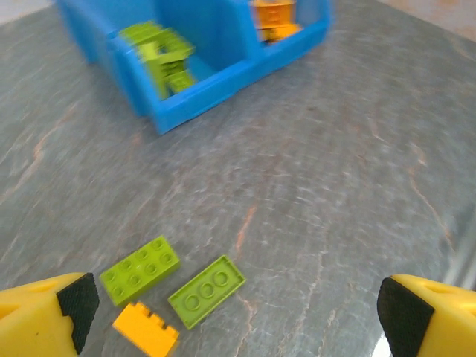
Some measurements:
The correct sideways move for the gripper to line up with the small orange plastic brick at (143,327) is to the left.
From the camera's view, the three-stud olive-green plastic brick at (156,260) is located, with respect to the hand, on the left.
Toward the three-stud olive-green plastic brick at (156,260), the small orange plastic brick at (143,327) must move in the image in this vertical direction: up.
